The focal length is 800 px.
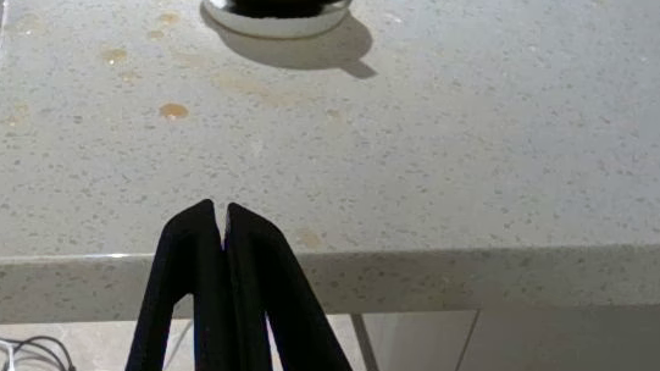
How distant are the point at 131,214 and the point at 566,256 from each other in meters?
0.203

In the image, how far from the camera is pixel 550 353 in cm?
80.3

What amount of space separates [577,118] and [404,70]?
0.101m

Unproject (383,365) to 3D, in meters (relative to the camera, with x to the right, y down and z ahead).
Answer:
(0.079, 0.290, 1.292)

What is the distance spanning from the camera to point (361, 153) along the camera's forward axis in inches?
17.06

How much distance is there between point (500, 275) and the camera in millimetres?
394

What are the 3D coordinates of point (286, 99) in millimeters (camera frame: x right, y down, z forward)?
(-28, -48, 469)

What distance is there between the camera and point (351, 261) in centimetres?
37.0

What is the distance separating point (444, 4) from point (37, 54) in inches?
11.22

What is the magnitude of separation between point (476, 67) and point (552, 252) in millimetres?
167

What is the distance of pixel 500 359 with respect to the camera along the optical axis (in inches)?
35.47

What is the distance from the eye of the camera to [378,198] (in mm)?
404

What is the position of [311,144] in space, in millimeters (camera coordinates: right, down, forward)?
(-13, -21, 434)

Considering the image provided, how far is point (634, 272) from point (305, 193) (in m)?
0.159

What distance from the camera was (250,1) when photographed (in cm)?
52.4

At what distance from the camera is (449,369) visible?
1032 mm

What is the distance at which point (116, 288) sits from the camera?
0.347m

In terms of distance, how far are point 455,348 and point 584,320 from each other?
28.9 cm
